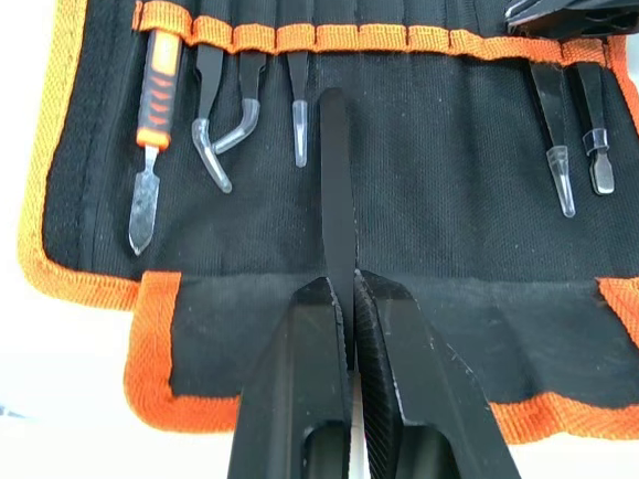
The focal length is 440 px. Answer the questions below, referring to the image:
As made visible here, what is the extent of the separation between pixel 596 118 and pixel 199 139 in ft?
0.44

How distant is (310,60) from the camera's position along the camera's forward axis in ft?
0.49

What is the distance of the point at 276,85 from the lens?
144mm

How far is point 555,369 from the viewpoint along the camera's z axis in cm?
11.5

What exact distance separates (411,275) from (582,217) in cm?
6.2

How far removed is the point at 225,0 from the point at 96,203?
81 mm

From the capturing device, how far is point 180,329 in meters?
0.11

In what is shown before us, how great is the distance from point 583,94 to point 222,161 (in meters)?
0.13

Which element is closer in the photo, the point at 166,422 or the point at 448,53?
the point at 166,422

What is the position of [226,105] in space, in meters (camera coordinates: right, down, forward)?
(-0.030, -0.043, 0.140)

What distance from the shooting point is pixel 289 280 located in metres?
0.12

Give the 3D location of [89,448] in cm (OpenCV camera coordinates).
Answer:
(-5.9, 5.3, 10.7)

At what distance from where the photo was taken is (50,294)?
11.7 cm

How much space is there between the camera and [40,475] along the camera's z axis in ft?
0.35

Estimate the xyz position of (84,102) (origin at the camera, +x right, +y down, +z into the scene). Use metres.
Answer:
(-0.071, -0.042, 0.129)

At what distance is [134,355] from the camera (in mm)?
110

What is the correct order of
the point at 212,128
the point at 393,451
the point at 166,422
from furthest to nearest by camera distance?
the point at 212,128, the point at 166,422, the point at 393,451

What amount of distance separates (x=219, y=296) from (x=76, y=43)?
0.306ft

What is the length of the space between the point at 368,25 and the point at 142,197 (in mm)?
95

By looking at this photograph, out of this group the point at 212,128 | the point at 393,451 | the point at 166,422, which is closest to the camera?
the point at 393,451

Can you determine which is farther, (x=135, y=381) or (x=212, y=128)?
(x=212, y=128)

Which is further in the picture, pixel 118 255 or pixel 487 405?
pixel 118 255

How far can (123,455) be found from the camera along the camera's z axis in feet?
0.35
